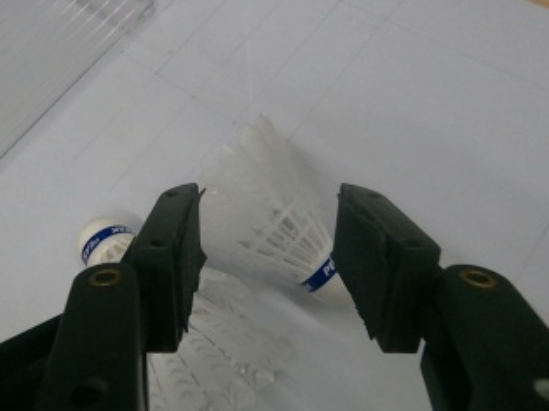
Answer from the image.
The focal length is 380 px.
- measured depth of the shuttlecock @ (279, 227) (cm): 14
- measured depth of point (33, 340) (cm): 6
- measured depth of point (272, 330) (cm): 17
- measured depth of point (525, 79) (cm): 20
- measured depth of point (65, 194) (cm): 19
